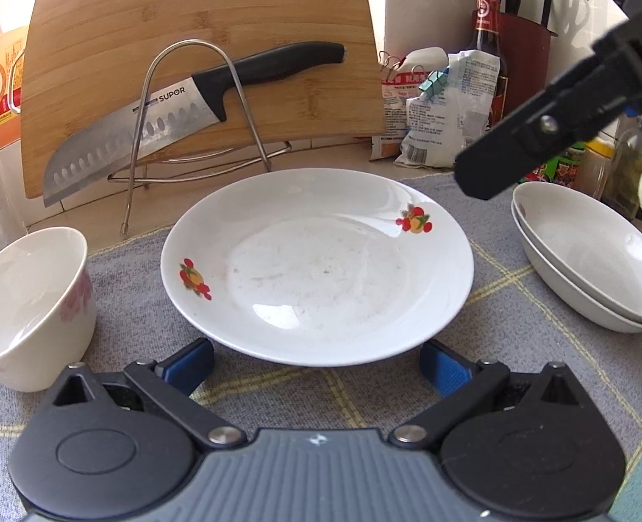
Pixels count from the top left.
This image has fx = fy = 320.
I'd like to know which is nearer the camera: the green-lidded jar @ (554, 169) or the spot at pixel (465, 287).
The nearer one is the spot at pixel (465, 287).
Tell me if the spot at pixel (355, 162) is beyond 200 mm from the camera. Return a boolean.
True
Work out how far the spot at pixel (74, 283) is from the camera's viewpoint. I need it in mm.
Close to 113 mm.
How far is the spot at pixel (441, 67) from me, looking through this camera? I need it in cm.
Roughly 32.1 cm.
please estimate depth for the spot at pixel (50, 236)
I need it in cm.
Around 14.2 cm.
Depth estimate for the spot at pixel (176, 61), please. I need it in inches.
The depth is 8.0 in.
